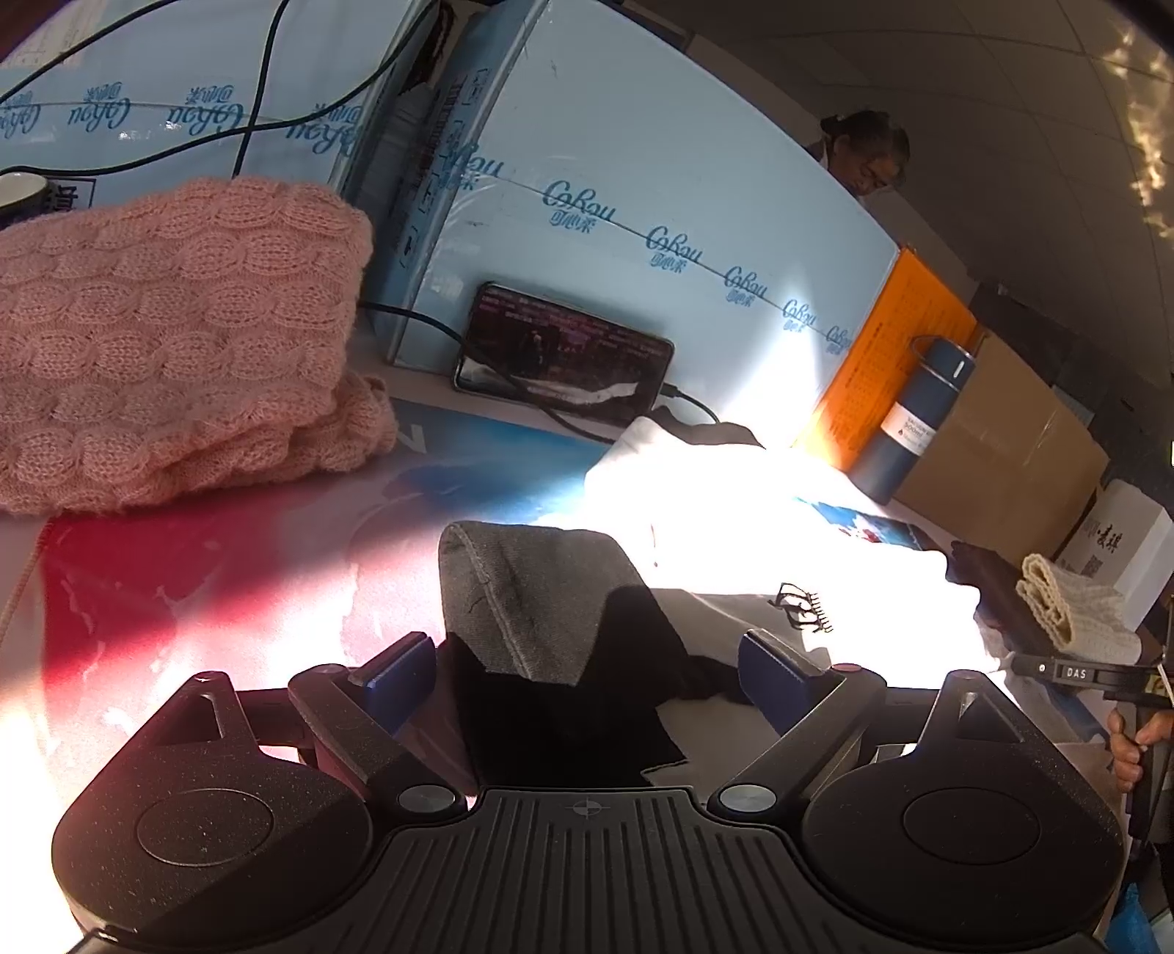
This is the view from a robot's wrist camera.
For the phone at (x=596, y=369) versus the pink garment, the deeper object is the phone.
Edge to edge, the phone at (x=596, y=369) spans 0.066 metres.
The Euclidean distance from the phone at (x=596, y=369) to the pink garment at (x=173, y=332) measures 0.274 metres.
